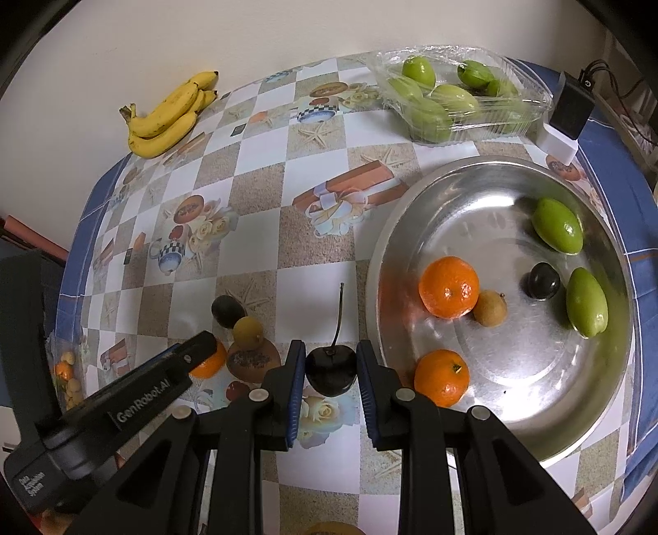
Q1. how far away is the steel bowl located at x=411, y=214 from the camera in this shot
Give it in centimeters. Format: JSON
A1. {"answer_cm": 16.5}

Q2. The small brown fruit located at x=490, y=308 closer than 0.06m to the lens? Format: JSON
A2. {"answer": false}

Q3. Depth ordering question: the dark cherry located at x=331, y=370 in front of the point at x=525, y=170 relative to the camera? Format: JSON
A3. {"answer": true}

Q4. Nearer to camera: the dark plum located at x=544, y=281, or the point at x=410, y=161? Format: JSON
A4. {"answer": "dark plum located at x=544, y=281"}

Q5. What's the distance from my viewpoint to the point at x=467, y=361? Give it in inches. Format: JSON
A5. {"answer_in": 6.0}

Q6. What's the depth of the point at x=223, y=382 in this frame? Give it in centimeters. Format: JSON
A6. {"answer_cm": 19.6}

